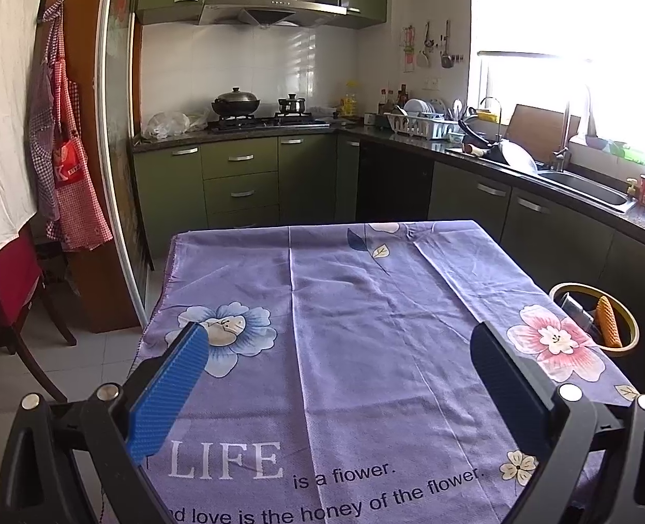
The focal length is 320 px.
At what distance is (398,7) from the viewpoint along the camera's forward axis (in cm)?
171.3

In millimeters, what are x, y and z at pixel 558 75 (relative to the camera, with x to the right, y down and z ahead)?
(1173, -908, 1046)

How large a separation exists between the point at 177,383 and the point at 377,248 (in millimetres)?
531

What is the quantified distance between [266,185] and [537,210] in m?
1.505

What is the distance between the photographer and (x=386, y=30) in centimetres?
187.5

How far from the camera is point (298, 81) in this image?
2.133m

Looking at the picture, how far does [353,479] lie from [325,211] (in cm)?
199.4

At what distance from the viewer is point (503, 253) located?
0.559 m

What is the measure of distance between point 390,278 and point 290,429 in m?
0.302

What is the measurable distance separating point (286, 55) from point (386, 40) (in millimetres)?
758

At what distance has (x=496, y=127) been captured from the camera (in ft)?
4.571

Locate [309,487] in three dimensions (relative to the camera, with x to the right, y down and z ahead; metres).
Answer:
(-0.014, 0.187, 0.215)

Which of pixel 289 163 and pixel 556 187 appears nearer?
pixel 556 187

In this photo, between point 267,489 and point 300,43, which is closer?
point 267,489

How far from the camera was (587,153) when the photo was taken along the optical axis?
0.994 metres

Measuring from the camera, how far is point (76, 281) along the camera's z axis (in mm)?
1131

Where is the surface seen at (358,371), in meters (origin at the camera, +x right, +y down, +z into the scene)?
(0.038, 0.121, 0.333)

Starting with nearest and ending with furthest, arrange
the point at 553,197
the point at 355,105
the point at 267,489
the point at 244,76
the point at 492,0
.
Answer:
the point at 267,489 < the point at 553,197 < the point at 492,0 < the point at 244,76 < the point at 355,105

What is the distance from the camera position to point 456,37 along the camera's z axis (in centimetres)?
144.2

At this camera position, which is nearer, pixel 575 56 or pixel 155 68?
pixel 575 56

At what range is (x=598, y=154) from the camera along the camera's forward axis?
37.37 inches

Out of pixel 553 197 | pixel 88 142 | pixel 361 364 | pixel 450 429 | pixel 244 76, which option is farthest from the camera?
pixel 244 76

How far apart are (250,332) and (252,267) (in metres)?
0.164
